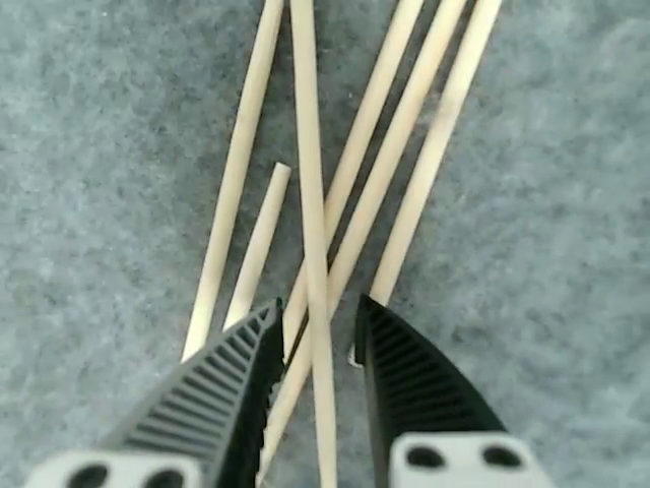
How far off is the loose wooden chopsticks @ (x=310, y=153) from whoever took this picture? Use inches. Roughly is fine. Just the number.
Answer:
5
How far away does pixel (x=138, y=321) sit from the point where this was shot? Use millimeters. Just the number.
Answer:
136
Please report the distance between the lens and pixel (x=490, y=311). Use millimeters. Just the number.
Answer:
130
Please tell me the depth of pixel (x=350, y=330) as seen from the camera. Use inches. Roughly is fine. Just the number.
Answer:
5
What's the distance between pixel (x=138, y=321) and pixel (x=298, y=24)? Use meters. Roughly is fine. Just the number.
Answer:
0.09
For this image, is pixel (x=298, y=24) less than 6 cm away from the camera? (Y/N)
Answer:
N
